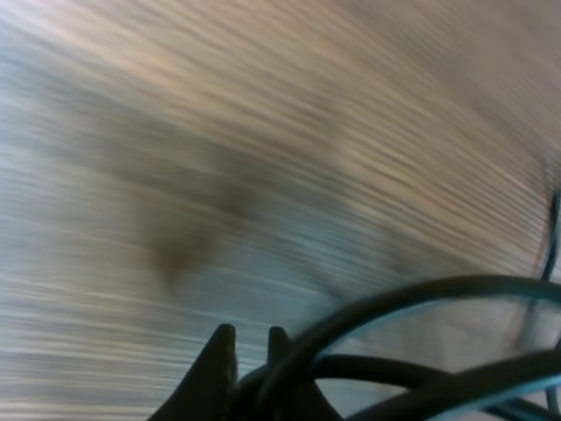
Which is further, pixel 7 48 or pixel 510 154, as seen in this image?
pixel 510 154

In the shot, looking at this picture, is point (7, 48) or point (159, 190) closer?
point (7, 48)

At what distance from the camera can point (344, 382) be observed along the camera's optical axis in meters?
0.15

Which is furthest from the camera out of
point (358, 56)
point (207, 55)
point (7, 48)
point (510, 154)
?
point (510, 154)

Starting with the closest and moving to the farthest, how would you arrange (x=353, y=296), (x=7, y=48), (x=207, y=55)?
(x=7, y=48) < (x=207, y=55) < (x=353, y=296)

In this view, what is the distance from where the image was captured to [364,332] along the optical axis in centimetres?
15.1

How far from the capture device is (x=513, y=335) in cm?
20.2

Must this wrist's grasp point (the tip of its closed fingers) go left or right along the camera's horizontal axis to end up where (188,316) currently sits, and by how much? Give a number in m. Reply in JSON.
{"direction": "left", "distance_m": 0.020}

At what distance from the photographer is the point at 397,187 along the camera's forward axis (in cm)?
14.1

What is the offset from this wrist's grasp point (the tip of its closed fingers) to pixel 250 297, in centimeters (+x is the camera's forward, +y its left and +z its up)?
(2.8, 0.2, 0.6)

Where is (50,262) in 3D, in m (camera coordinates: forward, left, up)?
(0.093, 0.059, -0.013)

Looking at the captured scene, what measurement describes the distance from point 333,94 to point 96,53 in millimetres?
68

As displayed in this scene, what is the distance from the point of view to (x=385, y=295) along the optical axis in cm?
15.1

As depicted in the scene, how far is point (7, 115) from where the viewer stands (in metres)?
0.08

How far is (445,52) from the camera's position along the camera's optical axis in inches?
5.34

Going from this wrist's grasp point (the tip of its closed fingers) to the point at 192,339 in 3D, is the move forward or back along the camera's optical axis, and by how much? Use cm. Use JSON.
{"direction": "forward", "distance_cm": 2.2}

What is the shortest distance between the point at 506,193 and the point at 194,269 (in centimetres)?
13.9

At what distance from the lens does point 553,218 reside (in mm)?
192

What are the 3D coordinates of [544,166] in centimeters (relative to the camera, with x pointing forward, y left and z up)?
(17.8, -11.9, 2.0)

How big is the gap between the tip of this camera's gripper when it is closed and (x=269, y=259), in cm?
3.4

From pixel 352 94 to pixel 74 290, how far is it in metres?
0.10

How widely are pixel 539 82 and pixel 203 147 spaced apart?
0.14 m

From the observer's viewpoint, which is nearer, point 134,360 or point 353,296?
point 134,360

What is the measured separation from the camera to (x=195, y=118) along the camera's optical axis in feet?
0.33

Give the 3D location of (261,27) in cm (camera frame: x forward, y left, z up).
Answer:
(10.3, 0.5, 5.0)

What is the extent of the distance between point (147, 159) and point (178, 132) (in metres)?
0.01

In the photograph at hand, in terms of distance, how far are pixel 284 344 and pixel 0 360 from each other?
7.5 centimetres
